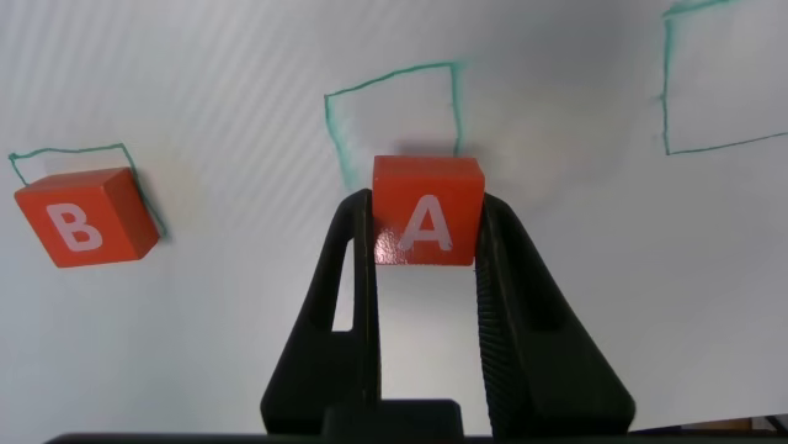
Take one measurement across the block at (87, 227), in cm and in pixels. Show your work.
Real size ≈ 3.1 cm
Edges: (81, 172), (92, 262)
Size in the image = √((92 − 81)² + (262 − 172)²) = 91 px
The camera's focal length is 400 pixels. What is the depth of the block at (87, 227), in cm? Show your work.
Distance from the camera = focal length × real size / size in the image = 400 × 3.1 / 91 = 13.6 cm
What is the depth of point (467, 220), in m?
0.110
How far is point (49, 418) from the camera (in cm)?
19.3
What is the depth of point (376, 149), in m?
0.136
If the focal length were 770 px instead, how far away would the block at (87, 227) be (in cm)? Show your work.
Distance from the camera = focal length × real size / size in the image = 770 × 3.1 / 91 = 26.2 cm
